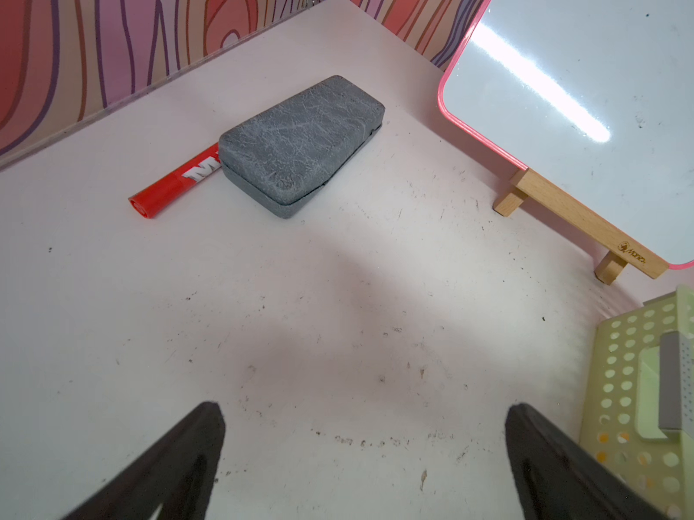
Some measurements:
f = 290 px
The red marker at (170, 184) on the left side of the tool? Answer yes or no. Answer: yes
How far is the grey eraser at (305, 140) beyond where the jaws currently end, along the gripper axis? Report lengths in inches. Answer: 7.5 in
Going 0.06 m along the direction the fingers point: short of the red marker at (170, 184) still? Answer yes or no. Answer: yes
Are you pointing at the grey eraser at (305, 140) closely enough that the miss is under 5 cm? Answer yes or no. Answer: no
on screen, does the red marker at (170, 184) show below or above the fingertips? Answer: above
